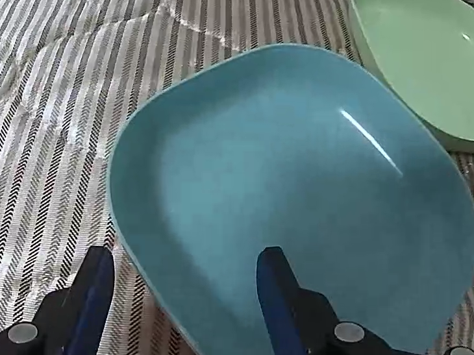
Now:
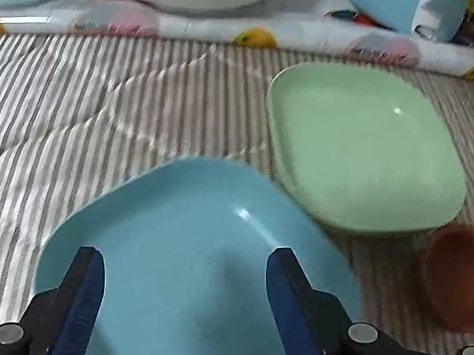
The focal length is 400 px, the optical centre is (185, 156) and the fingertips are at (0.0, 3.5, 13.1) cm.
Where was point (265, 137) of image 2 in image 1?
[343, 45]
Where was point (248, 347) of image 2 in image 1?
[349, 245]
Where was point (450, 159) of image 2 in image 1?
out of view
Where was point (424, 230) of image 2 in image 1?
out of view
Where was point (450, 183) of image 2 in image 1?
out of view
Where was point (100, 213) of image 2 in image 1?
[174, 109]
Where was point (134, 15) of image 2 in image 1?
out of view
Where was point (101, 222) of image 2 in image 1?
[175, 120]
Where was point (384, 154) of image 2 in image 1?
[458, 75]
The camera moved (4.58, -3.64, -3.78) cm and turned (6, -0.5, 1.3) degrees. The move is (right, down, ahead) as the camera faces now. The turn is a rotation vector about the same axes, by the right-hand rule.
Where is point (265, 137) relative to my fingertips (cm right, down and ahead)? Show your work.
Match in image 1: (343, 45)
Lens distortion: too large to triangulate
Depth by eye ~ 28.0 cm
Right of the camera = (x - centre x) * depth / focal length = (265 - 185) * 28.0 / 400 = 5.6 cm
Down from the camera = (y - centre y) * depth / focal length = (137 - 156) * 28.0 / 400 = -1.3 cm
From the fingertips = (right, down, depth) - fingertips = (5.6, -1.3, 28.0) - (0.0, 3.5, 13.1) = (5.6, -4.8, 14.9) cm
Between the fingers? no
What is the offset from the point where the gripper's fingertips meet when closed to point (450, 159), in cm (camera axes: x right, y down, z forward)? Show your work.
Match in image 1: out of view, so can't triangulate
Depth by eye ~ 24.2 cm
Right of the camera ~ 19.1 cm
Down from the camera ~ 0.3 cm
From the fingertips = (right, down, depth) - fingertips = (19.1, 0.3, 24.2) - (0.0, 3.5, 13.1) = (19.1, -3.2, 11.1) cm
Between the fingers? no
